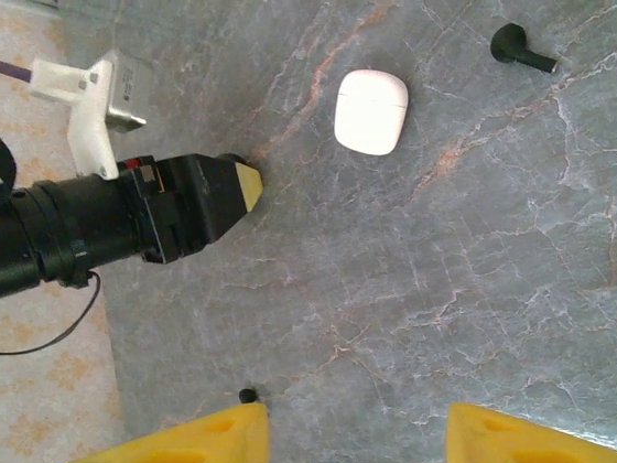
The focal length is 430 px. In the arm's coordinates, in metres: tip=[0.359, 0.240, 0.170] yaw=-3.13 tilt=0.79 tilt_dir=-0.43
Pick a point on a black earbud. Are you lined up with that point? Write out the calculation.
Black earbud: at (520, 49)
Spot straight below the gripper: (569, 301)
Offset right in the picture ≈ -0.025 m
Offset up in the picture ≈ 0.116 m
Picture right, in the arm's axes = (cos(yaw), sin(yaw)) = (cos(-3.13), sin(-3.13)) = (-1.000, -0.012)
Picture up, in the arm's axes = (-sin(yaw), cos(yaw)) = (0.012, -1.000)
Move = offset right · picture right + offset up · picture up = -0.025 · (-1.000, -0.012) + 0.116 · (0.012, -1.000) = (0.026, -0.116) m
Goal = tip + move = (0.359, 0.240) + (0.026, -0.116) = (0.385, 0.124) m
Distance to move = √(0.026² + (-0.116)²) = 0.119 m
Lined up (within 0.02 m)? 0.119 ≥ 0.02, so no
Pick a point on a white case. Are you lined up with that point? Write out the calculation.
White case: at (371, 109)
Spot straight below the gripper: (569, 301)
Offset right in the picture ≈ -0.103 m
Offset up in the picture ≈ 0.097 m
Picture right, in the arm's axes = (cos(yaw), sin(yaw)) = (cos(-3.13), sin(-3.13)) = (-1.000, -0.012)
Picture up, in the arm's axes = (-sin(yaw), cos(yaw)) = (0.012, -1.000)
Move = offset right · picture right + offset up · picture up = -0.103 · (-1.000, -0.012) + 0.097 · (0.012, -1.000) = (0.104, -0.096) m
Goal = tip + move = (0.359, 0.240) + (0.104, -0.096) = (0.463, 0.144) m
Distance to move = √(0.104² + (-0.096)²) = 0.142 m
Lined up (within 0.02 m)? 0.142 ≥ 0.02, so no
